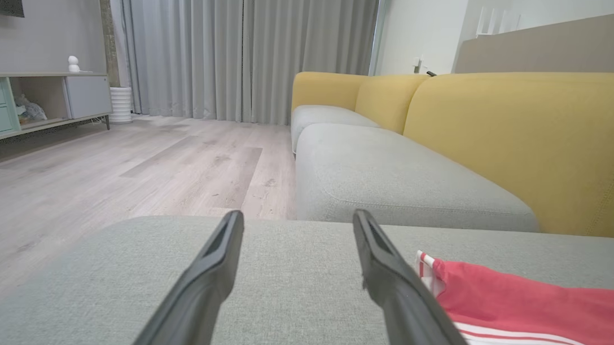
> Which is further off, the spot at pixel [152, 4] or the spot at pixel [85, 78]?
the spot at pixel [152, 4]
> Along the viewing direction, how far away is the spot at pixel [579, 44]?
approx. 3 feet
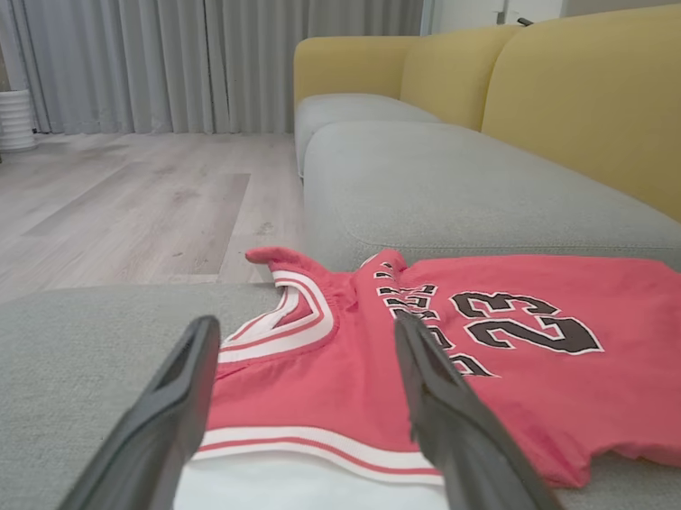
> Which is further off, the spot at pixel [115, 304] or the spot at pixel [160, 157]?
the spot at pixel [160, 157]
> Along the viewing direction, how far away is the spot at pixel [160, 92]?
approx. 11 feet
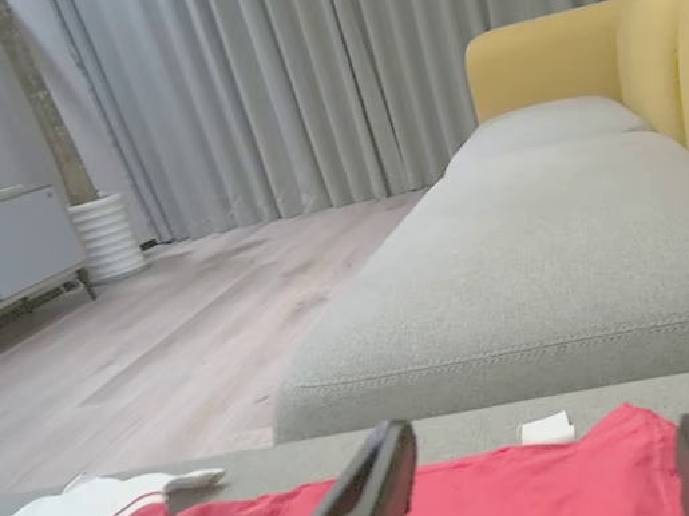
> Which is further off, the spot at pixel [456, 80] or the spot at pixel [143, 235]?
the spot at pixel [143, 235]
> Along the viewing direction, how far away is the spot at pixel [430, 373]?
approx. 2 feet
